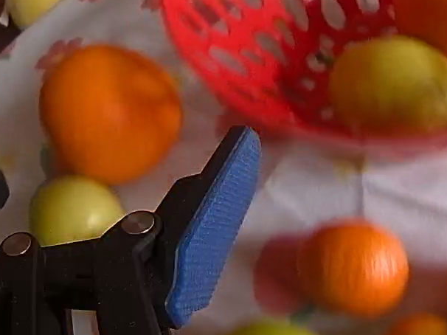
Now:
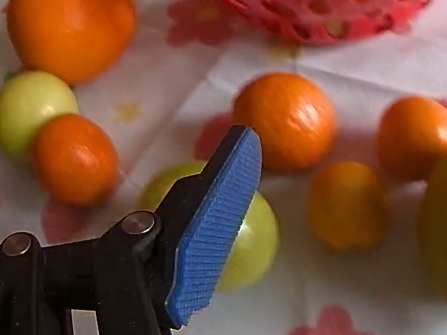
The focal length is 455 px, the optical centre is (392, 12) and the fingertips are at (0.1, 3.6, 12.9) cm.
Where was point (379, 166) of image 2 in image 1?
out of view
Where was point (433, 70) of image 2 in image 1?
out of view
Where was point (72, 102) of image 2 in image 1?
[118, 210]
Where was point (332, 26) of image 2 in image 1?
[402, 142]
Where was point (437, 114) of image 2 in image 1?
out of view
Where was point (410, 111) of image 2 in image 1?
out of view
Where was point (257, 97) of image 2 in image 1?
[328, 245]
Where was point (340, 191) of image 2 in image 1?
out of view
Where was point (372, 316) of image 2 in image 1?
out of view
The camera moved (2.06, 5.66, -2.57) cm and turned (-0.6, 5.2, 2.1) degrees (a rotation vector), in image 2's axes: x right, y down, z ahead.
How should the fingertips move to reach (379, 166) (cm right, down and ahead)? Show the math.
In image 1: out of view, so can't triangulate
Depth by eye ≈ 19.9 cm
Right of the camera ≈ -0.6 cm
Down from the camera ≈ 7.0 cm
From the fingertips = (right, down, depth) − fingertips = (-0.6, 7.0, 19.9) − (0.1, 3.6, 12.9) = (-0.7, 3.4, 7.0) cm
Would closing now pinch that exact spot? no
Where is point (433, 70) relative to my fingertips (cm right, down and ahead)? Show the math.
In image 1: out of view, so can't triangulate
Depth by eye ≈ 24.6 cm
Right of the camera = (x − centre x) × depth / focal length = (433 − 392) × 24.6 / 455 = 2.2 cm
Down from the camera = (y − centre y) × depth / focal length = (70 − 12) × 24.6 / 455 = 3.1 cm
From the fingertips = (right, down, depth) − fingertips = (2.2, 3.1, 24.6) − (0.1, 3.6, 12.9) = (2.1, -0.5, 11.7) cm
Would closing now pinch that exact spot? no
